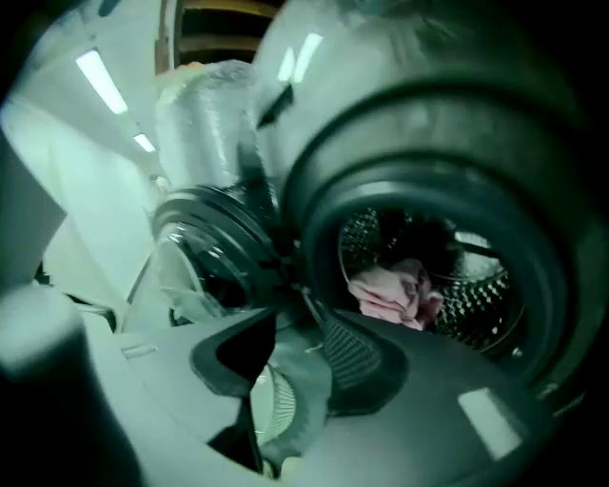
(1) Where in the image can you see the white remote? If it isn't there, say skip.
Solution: skip
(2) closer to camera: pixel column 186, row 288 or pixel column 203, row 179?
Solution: Pixel column 186, row 288
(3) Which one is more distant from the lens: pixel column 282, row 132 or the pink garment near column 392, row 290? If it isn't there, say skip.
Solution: The pink garment near column 392, row 290
